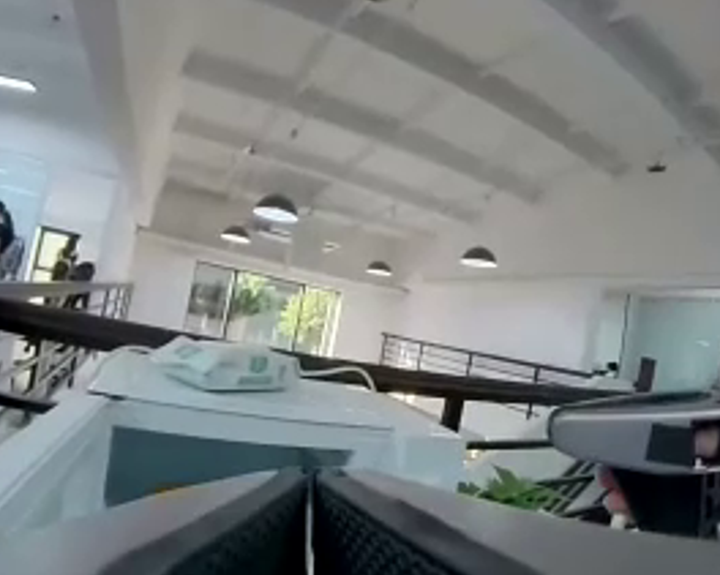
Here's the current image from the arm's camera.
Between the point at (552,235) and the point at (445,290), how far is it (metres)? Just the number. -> 1.78
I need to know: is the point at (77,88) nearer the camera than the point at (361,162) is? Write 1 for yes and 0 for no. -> 1
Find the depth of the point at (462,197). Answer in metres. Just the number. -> 6.69
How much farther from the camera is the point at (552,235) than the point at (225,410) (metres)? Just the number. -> 5.46
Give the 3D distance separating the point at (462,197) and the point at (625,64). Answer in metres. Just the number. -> 3.82
